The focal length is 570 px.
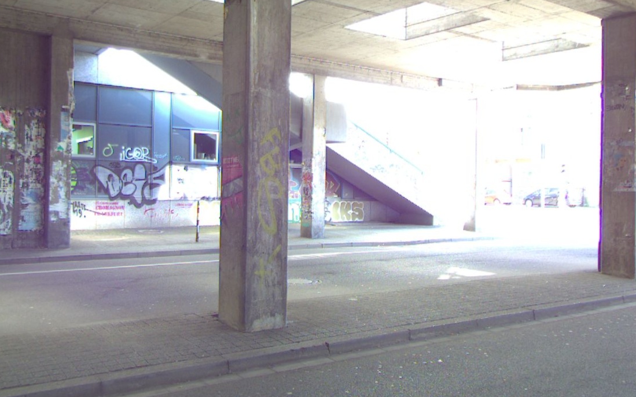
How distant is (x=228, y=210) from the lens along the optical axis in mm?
5335

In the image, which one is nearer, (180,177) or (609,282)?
(609,282)

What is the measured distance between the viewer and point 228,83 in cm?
529

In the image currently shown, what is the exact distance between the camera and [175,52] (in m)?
13.7

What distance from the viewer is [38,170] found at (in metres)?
11.6

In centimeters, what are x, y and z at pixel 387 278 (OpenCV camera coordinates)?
(103, 118, 895)

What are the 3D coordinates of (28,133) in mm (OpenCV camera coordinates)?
(-6175, -1330, 11453)

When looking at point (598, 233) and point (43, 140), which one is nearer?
point (598, 233)

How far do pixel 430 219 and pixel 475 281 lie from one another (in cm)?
1366

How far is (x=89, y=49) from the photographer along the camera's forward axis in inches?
608

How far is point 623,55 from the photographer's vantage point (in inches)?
380

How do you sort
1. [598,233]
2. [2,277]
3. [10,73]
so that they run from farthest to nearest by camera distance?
[10,73], [598,233], [2,277]

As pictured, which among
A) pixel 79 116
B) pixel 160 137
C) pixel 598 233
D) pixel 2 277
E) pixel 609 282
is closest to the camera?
pixel 2 277

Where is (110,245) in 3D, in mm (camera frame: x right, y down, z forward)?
(-4511, 998, 11968)

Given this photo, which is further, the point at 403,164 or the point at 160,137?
the point at 403,164

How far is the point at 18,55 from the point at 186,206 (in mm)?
7403

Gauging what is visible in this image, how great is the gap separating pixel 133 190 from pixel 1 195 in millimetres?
5411

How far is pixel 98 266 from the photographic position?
371 inches

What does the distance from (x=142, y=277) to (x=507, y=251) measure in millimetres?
8496

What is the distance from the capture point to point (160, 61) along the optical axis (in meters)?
15.0

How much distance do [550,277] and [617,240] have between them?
5.64ft

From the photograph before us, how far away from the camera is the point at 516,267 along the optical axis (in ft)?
34.2

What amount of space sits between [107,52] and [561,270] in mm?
12679
